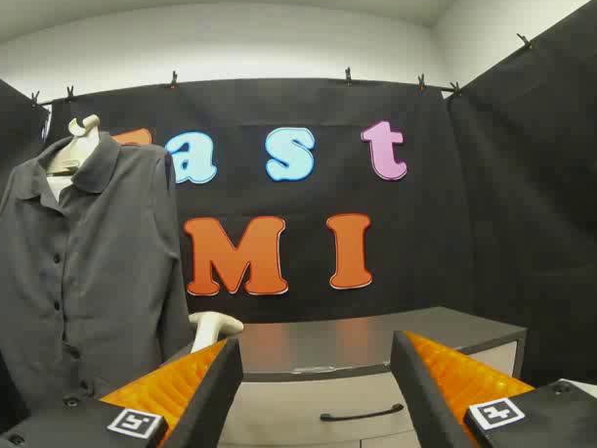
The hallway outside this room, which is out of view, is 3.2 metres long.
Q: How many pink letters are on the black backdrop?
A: One pink letter
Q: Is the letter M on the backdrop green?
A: No, the letter M is orange.
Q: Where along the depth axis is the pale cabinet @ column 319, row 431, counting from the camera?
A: 0.378 m
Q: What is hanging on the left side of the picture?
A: A dark grey button-up shirt
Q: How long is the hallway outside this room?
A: The hallway outside this room is 3.2 metres long.
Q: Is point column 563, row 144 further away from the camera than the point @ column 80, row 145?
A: Yes
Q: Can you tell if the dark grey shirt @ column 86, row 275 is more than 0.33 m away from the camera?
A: Yes
